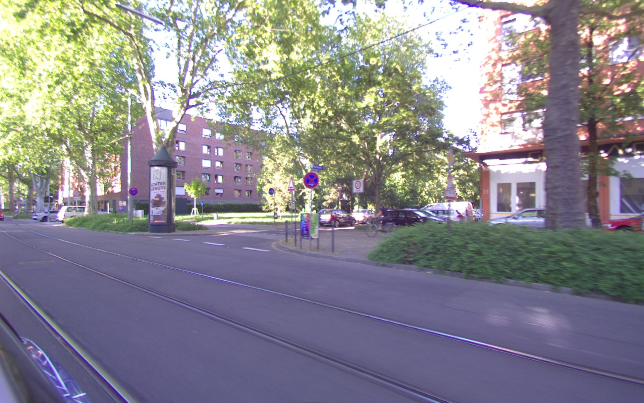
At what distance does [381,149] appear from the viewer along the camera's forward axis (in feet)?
68.4

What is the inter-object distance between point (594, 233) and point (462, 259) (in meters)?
2.67

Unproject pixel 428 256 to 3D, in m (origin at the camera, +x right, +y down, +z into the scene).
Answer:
(2.80, 1.36, 8.38)

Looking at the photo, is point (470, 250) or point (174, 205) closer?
point (470, 250)

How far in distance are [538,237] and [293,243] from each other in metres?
9.18

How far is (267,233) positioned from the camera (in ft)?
68.7

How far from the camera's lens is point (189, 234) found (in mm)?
20365

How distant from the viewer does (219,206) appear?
65.7m

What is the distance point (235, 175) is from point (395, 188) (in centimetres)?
3913

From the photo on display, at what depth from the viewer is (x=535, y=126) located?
18818mm

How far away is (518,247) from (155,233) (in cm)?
1947

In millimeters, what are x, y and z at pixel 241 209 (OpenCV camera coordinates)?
(-15645, 1730, 69535)

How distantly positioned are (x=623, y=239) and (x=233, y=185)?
75.5 m

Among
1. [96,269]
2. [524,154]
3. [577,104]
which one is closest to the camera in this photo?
[577,104]

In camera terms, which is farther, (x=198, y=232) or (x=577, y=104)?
(x=198, y=232)

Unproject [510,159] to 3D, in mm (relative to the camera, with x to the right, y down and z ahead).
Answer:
(11143, -2287, 19312)

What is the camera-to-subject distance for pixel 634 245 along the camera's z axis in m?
6.39

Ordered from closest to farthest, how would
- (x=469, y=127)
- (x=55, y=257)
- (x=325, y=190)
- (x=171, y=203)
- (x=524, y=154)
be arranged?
(x=55, y=257), (x=524, y=154), (x=171, y=203), (x=469, y=127), (x=325, y=190)

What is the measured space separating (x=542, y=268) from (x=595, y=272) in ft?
2.70

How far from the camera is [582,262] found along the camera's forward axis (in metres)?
6.43

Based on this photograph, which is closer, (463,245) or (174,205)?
(463,245)

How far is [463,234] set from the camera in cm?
860

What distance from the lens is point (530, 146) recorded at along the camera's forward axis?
1773cm
